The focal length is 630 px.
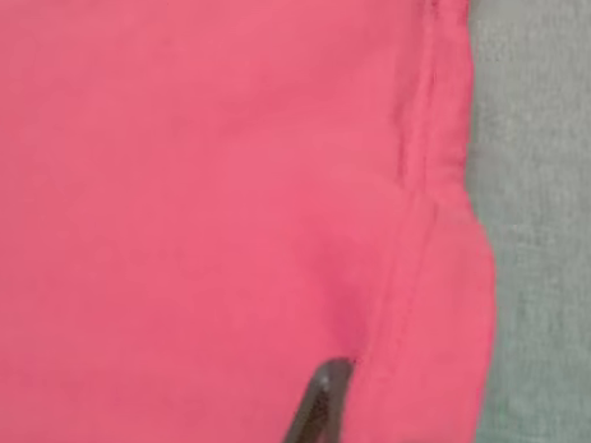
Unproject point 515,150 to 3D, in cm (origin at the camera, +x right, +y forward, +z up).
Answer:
(6.8, 19.5, 2.2)

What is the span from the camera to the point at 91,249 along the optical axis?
0.465 feet

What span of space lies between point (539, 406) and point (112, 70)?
13.9 centimetres

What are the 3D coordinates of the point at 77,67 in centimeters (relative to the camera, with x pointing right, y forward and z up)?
(-5.4, 17.2, 3.8)

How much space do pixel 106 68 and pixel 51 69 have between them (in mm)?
13

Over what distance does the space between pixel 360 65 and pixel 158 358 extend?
9.9cm

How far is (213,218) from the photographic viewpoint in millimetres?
148

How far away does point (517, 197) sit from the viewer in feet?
0.609

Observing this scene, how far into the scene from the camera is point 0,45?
0.571 ft

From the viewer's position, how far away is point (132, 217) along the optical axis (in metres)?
0.147

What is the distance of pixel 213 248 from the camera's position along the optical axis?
143mm

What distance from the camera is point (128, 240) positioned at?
0.144 m

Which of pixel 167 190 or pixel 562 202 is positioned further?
pixel 562 202

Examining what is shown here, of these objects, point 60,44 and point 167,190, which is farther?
point 60,44

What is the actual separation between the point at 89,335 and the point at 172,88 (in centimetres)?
7.1

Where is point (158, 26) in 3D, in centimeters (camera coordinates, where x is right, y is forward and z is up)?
(-3.6, 18.5, 5.2)

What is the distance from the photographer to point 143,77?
0.172 meters

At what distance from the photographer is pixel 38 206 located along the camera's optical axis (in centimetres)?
14.7

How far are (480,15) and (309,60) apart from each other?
3.20 inches
